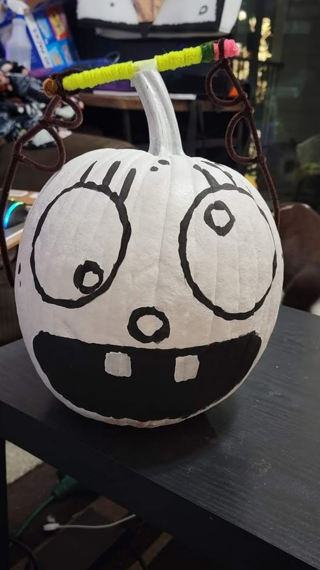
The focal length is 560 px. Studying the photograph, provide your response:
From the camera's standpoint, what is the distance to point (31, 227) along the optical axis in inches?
18.2

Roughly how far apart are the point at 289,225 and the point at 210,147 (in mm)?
822

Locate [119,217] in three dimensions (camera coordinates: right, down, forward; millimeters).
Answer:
(-31, -50, 416)

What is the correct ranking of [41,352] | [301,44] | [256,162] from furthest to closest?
[301,44]
[256,162]
[41,352]

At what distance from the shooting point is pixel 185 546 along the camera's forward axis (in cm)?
43

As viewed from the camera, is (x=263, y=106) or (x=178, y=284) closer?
(x=178, y=284)

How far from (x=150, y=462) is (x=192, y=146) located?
5.30 ft

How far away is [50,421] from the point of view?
1.63 ft

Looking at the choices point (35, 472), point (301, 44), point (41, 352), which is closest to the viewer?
point (41, 352)

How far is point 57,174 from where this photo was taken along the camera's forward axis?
1.57 feet

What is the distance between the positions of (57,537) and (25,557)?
0.19ft

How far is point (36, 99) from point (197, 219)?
1518mm

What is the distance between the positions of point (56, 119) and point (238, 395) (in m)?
0.33

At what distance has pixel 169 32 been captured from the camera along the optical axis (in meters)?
1.96

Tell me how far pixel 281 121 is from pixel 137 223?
220 centimetres

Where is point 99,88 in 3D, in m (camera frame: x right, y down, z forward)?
(-0.22, -0.71, 2.01)

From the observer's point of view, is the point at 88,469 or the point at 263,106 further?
the point at 263,106

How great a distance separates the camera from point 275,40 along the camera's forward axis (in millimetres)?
2302

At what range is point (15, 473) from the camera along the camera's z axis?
1.07m

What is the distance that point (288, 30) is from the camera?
2.29m

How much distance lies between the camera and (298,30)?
2283 millimetres

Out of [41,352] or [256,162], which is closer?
[41,352]

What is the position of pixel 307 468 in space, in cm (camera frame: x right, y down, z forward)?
(12, 15, 46)
